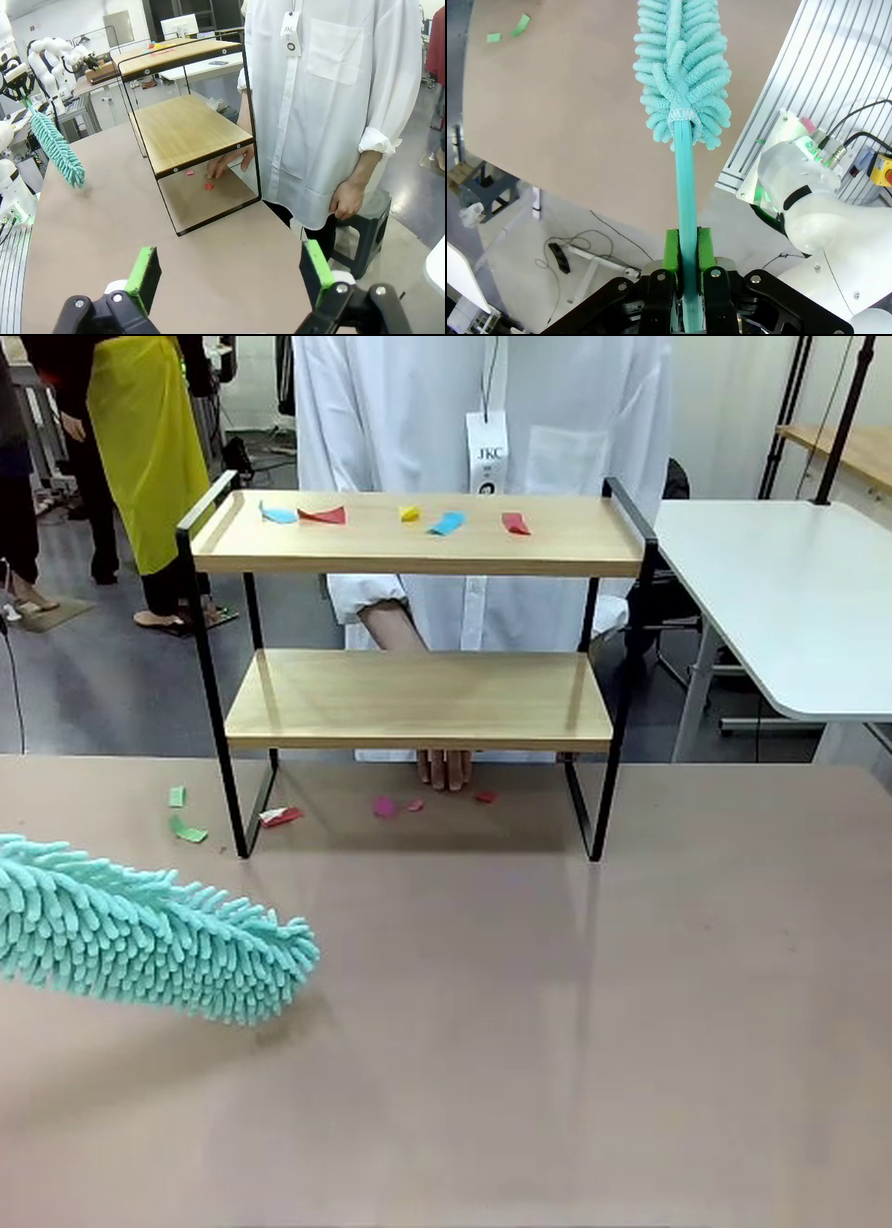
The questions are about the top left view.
[request] Let me know the depth of the duster at pixel (57, 147). [m]
[reply] 0.685 metres
[request] Tell me how far into the scene the shelf at pixel (189, 125) sits, measured from the camera. [m]
[reply] 0.616 metres
[request] So which is further, the surface at (5, 59) or the surface at (299, 315)?
[reply] the surface at (5, 59)
[request] Find the depth of the surface at (28, 332). [m]
[reply] 0.357 metres
[request] Estimate the distance from the camera to the surface at (53, 249). [m]
[reply] 0.554 metres
